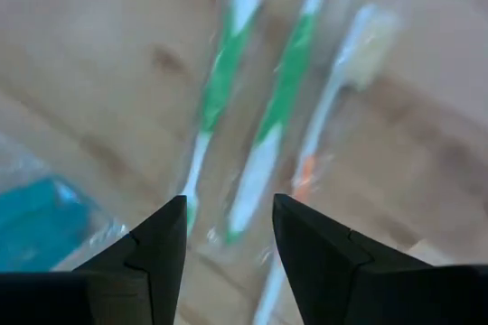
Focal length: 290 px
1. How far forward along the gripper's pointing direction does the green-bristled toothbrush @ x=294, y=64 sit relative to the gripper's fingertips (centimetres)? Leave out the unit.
5.1
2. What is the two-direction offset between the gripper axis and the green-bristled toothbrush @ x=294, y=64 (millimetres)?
right: 31 / up: 50
